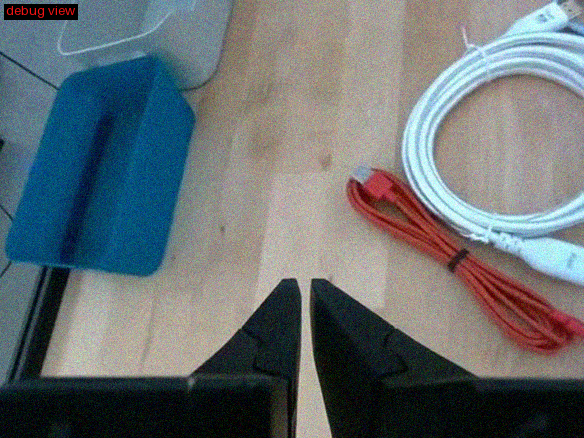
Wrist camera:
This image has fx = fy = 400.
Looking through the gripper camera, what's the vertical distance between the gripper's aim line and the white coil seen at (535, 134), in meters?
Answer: Up: 0.024 meters.
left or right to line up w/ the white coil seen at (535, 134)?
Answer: Right.
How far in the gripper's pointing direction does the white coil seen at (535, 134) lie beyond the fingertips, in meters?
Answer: 0.155 meters.
